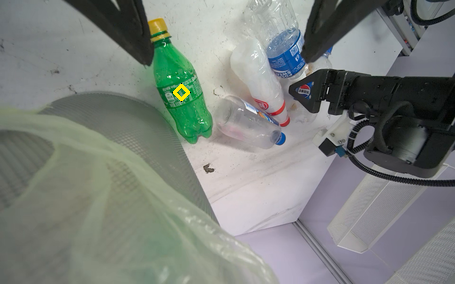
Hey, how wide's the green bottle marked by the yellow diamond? About 56 millimeters
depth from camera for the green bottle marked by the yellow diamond About 217 millimeters
